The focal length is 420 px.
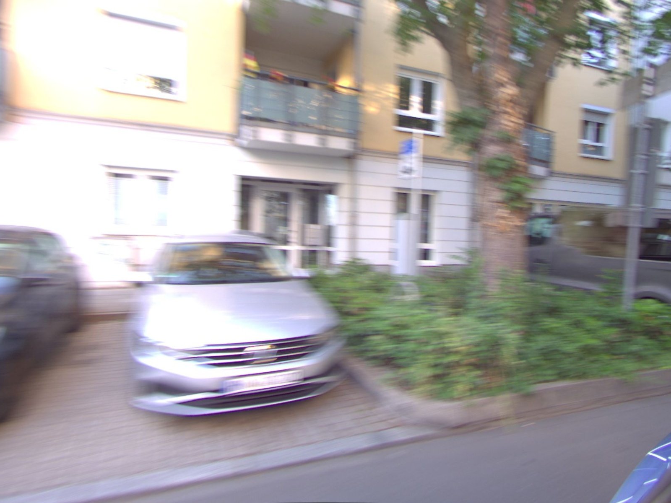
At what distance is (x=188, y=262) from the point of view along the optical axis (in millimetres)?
5358

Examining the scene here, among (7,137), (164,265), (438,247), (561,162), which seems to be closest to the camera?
(164,265)

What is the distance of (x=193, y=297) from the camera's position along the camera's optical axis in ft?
12.0

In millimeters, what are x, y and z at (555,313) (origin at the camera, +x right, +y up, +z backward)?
(2971, -808, -5709)

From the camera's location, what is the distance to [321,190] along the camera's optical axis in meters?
11.9

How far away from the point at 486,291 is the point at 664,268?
125 inches

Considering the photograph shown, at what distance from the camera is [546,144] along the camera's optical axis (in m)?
12.2

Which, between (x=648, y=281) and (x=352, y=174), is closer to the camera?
(x=648, y=281)

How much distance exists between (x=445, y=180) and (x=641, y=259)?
580 cm

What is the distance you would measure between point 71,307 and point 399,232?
18.1 ft

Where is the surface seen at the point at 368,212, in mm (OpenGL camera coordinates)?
(827, 960, -10539)

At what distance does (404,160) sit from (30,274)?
635cm

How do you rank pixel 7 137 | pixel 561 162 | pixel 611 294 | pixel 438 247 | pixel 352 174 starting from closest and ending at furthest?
pixel 611 294
pixel 7 137
pixel 352 174
pixel 438 247
pixel 561 162

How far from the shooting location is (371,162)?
1047 cm

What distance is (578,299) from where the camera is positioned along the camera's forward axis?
18.5 ft

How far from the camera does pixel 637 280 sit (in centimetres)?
625

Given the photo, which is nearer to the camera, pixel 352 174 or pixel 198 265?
pixel 198 265

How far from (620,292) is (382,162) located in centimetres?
629

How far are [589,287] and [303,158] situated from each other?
632cm

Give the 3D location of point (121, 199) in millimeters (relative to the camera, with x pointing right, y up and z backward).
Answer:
(-4435, 1036, -8519)

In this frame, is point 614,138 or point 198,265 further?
point 614,138

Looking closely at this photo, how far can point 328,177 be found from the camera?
10.1 meters

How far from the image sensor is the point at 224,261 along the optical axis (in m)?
5.74
